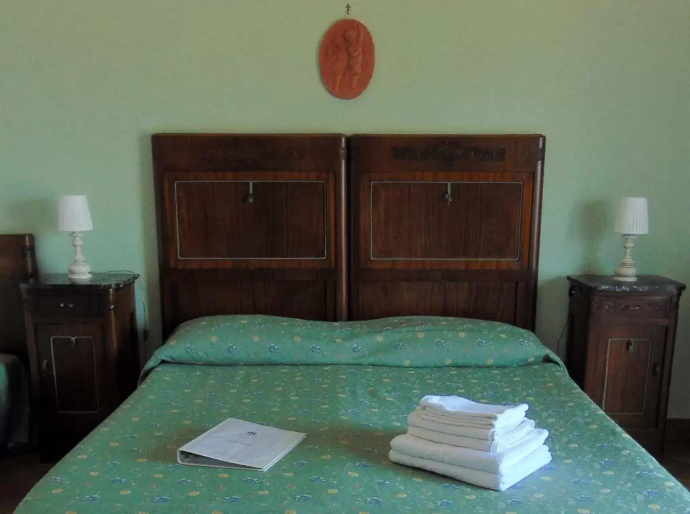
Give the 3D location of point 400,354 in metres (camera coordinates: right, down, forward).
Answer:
(0.23, 0.40, 2.25)

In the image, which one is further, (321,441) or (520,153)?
(520,153)

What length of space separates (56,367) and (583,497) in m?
2.20

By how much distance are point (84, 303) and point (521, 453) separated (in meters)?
1.90

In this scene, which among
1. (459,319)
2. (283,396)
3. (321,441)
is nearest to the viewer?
(321,441)

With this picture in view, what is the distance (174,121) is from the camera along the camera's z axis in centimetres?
263

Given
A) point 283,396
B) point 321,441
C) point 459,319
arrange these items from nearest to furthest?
1. point 321,441
2. point 283,396
3. point 459,319

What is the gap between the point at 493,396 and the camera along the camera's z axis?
6.45 ft

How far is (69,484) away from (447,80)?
219cm

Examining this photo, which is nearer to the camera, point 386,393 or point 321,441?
point 321,441

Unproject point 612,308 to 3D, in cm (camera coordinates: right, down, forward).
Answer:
(116, 23, 240)

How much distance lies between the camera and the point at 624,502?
4.32 ft

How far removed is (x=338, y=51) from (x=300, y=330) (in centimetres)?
129

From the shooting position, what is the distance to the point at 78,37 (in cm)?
257

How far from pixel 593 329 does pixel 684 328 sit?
0.69 meters

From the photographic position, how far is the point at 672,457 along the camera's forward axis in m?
2.61

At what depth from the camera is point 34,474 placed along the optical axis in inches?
96.8

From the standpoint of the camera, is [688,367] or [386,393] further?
[688,367]

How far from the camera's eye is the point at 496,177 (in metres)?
2.57

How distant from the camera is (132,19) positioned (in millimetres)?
2561

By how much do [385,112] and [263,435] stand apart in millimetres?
1621

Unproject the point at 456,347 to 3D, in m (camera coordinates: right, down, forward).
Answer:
(0.46, 0.37, 2.27)

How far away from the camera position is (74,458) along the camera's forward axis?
153cm
